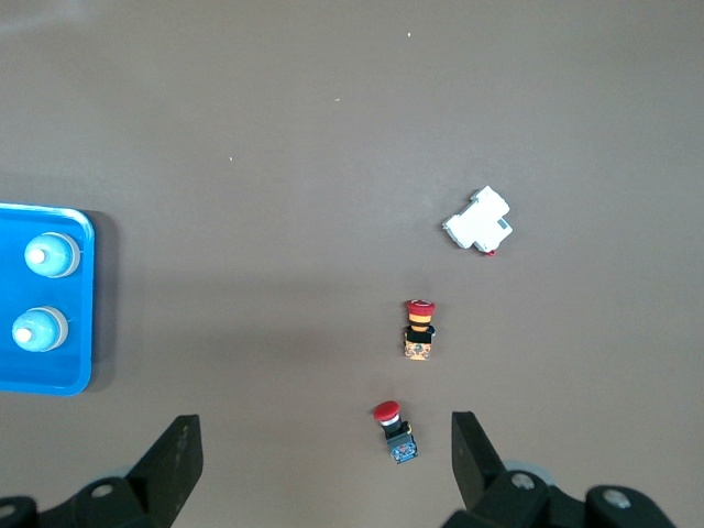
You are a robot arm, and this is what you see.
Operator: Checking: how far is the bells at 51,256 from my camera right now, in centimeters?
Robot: 57.0
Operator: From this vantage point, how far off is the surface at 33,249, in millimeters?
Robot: 563
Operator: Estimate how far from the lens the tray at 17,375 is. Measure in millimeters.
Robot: 610
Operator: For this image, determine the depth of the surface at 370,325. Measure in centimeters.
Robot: 60.0
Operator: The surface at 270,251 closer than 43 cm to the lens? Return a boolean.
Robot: False
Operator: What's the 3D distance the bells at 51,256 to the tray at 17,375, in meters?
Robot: 0.192
